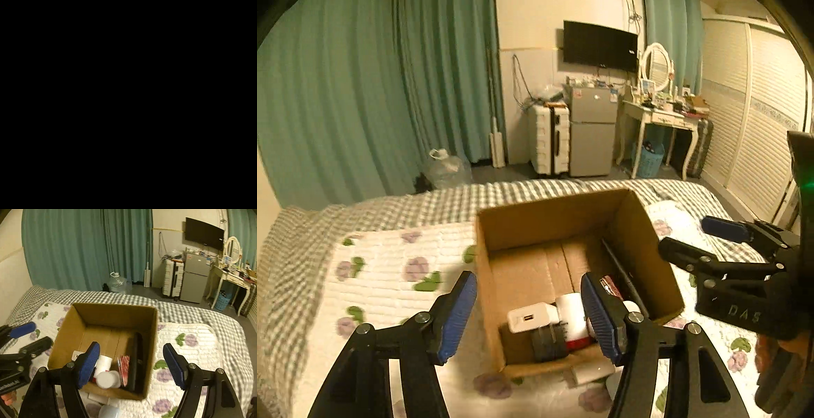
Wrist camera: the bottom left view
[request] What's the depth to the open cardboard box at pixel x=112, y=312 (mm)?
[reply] 266 mm
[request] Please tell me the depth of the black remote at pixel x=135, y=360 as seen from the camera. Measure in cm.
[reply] 22.7 cm
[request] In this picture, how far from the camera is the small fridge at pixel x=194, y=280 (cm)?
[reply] 134.4 cm
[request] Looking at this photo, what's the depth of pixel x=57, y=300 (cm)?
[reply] 47.8 cm
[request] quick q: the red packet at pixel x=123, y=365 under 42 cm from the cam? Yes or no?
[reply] Yes
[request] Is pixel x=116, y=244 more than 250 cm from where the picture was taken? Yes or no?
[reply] No
